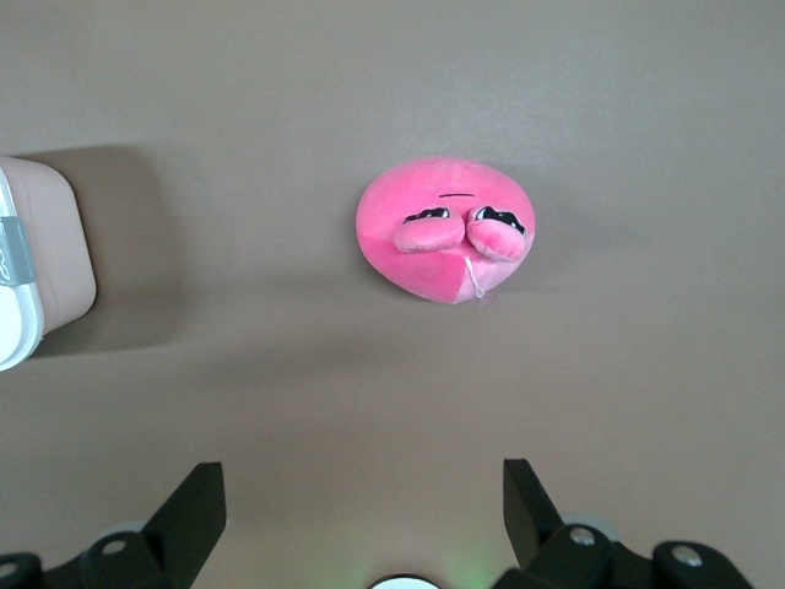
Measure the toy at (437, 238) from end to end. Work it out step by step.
Real span ≈ 15.1 cm
Edges: (411, 292), (476, 162)
Apparent span = sqrt((476 - 411)^2 + (292 - 162)^2) = 145 px
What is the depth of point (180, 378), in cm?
63.2
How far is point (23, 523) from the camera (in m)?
0.687
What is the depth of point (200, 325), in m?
0.616
